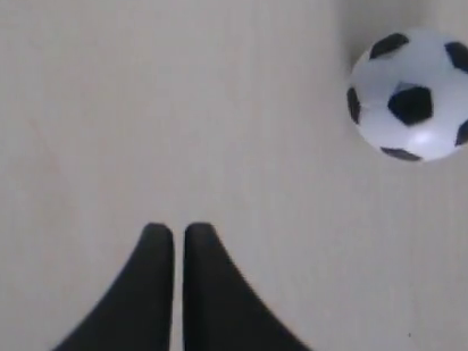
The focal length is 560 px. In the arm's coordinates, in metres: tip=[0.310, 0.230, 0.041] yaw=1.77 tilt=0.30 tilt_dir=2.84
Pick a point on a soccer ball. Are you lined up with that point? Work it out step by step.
Soccer ball: pixel (418, 95)
Spot straight below the gripper: (158, 205)
Gap right in the image ≈ 0.060 m
Gap up in the image ≈ 0.036 m
Image right, in the arm's axes = (cos(yaw), sin(yaw)) = (cos(1.77), sin(1.77)) = (-0.198, 0.980)
Image up, in the arm's axes = (-sin(yaw), cos(yaw)) = (-0.980, -0.198)
Move = gap right × image right + gap up × image up = 0.060 × (-0.198, 0.980) + 0.036 × (-0.980, -0.198) = (-0.047, 0.052) m
New position = tip + move = (0.310, 0.230) + (-0.047, 0.052) = (0.263, 0.282) m
Distance to move = √((-0.047)² + 0.052²) = 0.070 m
Lined up (within 0.02 m)? 0.070 ≥ 0.02, so no
